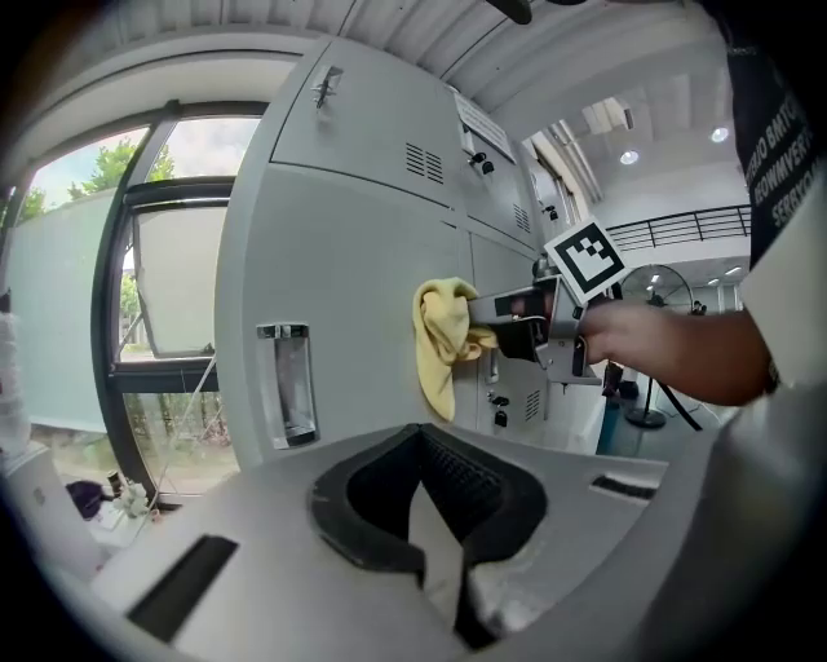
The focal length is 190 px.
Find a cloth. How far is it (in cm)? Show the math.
Position in the image: (446, 339)
Endpoints: (417, 352), (496, 345)
Apparent span = sqrt((496 - 417)^2 + (352 - 345)^2) = 79 px
Real span: about 9.4 cm
Depth = focal length * real span / apparent span = 190 * 9.4 / 79 = 22.6 cm
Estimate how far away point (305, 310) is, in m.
0.160
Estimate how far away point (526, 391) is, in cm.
39.0
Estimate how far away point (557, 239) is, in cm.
14.9
